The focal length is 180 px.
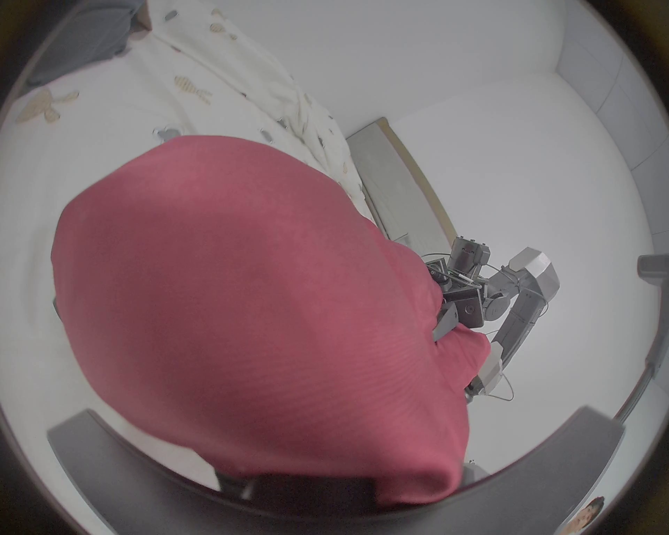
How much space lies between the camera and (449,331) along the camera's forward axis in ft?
0.570

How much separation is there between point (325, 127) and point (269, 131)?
0.562 meters

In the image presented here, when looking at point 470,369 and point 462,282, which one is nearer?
point 470,369

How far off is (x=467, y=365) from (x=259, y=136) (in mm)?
477

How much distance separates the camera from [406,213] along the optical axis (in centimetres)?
99.6

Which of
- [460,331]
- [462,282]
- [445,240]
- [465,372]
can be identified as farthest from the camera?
[445,240]

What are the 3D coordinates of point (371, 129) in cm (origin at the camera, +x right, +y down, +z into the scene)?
(26.2, -100.0, 108.0)

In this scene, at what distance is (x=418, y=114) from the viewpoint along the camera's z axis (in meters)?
1.067

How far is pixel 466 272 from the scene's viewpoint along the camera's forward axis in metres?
0.242

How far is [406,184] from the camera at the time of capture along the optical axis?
3.257 feet

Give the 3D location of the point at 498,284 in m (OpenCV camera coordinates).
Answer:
(0.303, 0.028, 0.264)

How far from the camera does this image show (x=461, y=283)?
0.217 meters

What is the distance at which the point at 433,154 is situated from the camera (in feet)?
3.419

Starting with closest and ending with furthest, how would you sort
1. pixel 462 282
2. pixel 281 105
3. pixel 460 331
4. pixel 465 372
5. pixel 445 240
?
pixel 465 372 < pixel 460 331 < pixel 462 282 < pixel 281 105 < pixel 445 240

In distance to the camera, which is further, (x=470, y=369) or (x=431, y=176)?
(x=431, y=176)

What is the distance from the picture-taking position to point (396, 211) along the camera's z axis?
1026 millimetres

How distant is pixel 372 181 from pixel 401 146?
0.369 m

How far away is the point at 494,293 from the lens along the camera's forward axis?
260 millimetres

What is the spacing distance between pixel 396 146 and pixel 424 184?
0.322 meters

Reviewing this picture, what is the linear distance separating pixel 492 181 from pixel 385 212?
782 mm

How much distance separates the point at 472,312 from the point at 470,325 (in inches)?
0.64

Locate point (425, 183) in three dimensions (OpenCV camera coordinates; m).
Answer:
(0.601, -0.566, 1.051)

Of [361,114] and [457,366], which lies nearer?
[457,366]
